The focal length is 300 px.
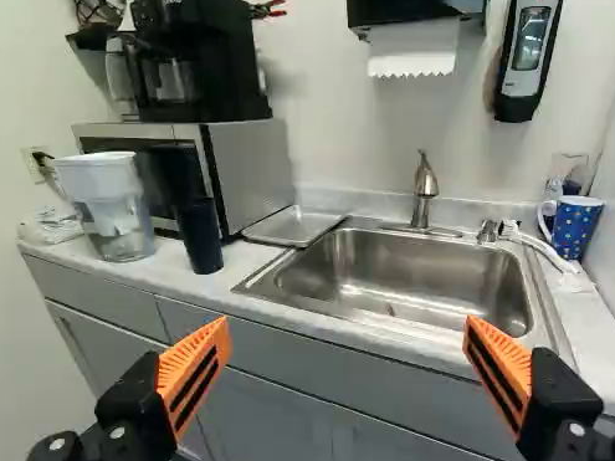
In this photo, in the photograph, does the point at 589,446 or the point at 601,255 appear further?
the point at 601,255

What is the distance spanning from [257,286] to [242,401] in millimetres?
331

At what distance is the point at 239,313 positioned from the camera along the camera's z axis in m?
0.606

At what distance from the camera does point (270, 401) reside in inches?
26.85

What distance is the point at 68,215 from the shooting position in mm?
1137

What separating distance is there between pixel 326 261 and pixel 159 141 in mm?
541

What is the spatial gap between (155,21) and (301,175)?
57.5 centimetres

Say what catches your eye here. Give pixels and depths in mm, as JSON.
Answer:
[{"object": "coffee maker", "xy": [190, 47], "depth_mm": 860}, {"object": "counter", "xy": [190, 287], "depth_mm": 673}, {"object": "sink", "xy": [408, 277], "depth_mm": 882}, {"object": "flat tray", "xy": [295, 228], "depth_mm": 973}, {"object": "pitcher", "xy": [117, 206], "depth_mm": 768}, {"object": "faucet", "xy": [423, 196], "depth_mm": 823}]

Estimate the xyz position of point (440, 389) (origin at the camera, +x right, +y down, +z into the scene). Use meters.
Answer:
(0.216, 0.260, 0.436)

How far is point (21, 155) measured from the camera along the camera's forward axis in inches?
40.15

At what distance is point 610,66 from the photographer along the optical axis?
0.631 meters

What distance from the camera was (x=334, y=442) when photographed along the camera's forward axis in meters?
0.624

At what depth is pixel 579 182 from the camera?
678 millimetres

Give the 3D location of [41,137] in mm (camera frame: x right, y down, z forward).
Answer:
(-842, -292, 1061)

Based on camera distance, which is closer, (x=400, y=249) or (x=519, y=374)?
(x=519, y=374)

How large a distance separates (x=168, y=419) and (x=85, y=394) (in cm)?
146.1

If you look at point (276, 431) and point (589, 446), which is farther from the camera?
point (276, 431)

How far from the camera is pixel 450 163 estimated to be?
88.7 centimetres
